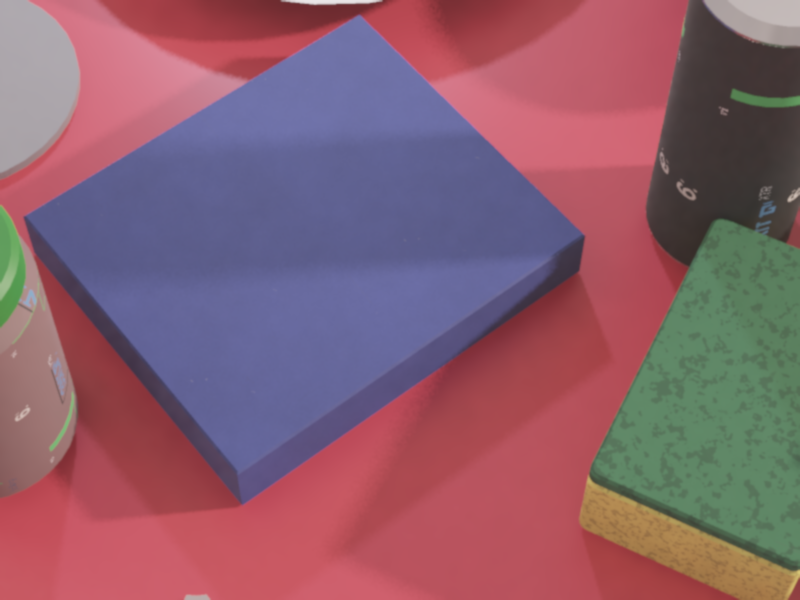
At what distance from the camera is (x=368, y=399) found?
59.5 centimetres

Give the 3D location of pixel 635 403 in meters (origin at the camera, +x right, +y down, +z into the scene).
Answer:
(0.075, 0.033, 0.565)

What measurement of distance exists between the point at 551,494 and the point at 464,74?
18.0 cm

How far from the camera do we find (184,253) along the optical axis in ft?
2.01

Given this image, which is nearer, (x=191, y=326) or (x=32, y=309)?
(x=32, y=309)

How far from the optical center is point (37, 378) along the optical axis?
1.799ft

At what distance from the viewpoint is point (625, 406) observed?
564 millimetres

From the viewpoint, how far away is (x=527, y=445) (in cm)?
60.2

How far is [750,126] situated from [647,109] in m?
0.12

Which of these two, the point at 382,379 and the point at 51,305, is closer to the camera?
the point at 382,379

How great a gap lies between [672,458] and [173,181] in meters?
0.20

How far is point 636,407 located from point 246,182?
0.16m

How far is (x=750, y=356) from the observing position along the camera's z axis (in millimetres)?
574

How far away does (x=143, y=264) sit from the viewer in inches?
24.06

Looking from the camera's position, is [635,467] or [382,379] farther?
[382,379]

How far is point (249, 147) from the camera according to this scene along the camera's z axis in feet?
2.09

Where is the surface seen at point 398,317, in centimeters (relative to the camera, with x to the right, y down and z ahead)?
(-0.1, 0.6, 60.0)
